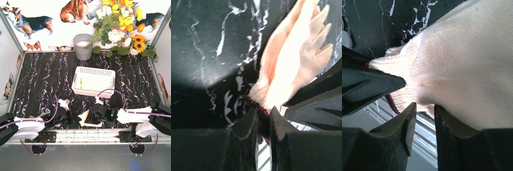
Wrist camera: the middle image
The depth of the cream-white knit glove located at <294, 67> is 15.7cm.
From where the picture was taken, pixel <288, 167> is about 3.3cm away.
The camera depth at pixel <292, 99> is 17.8cm.
